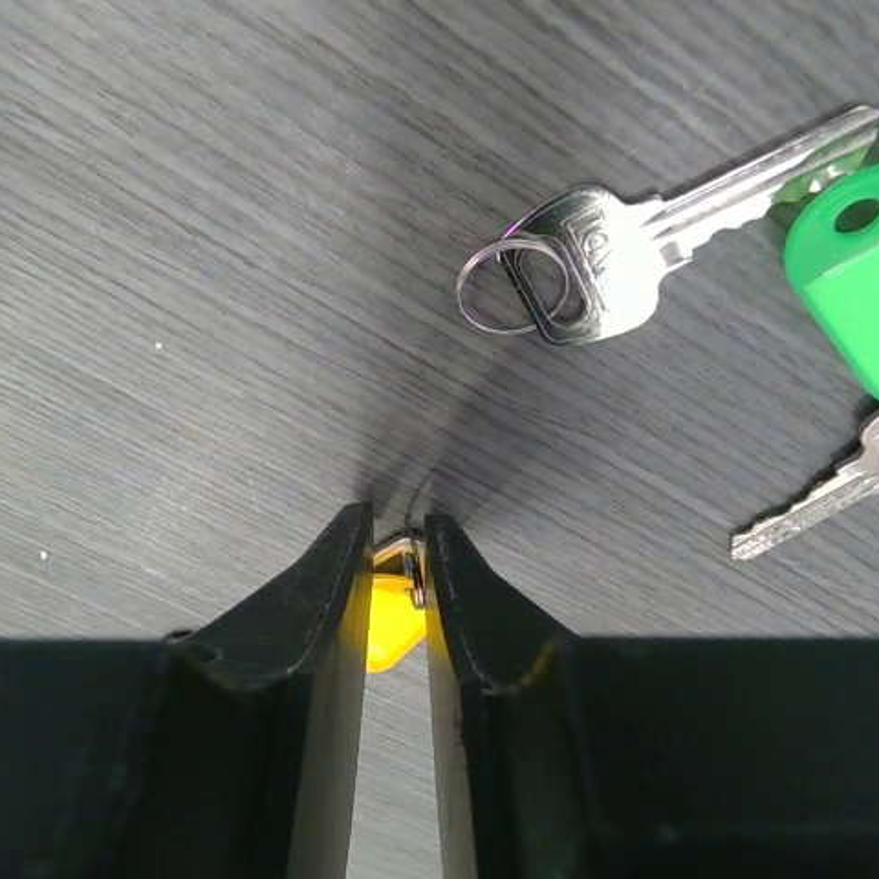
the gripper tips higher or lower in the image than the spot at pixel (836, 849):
higher
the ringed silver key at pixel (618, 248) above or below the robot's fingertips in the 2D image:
above
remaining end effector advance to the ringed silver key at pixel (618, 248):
0.9 cm
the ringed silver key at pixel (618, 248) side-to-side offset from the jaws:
3.4 cm right
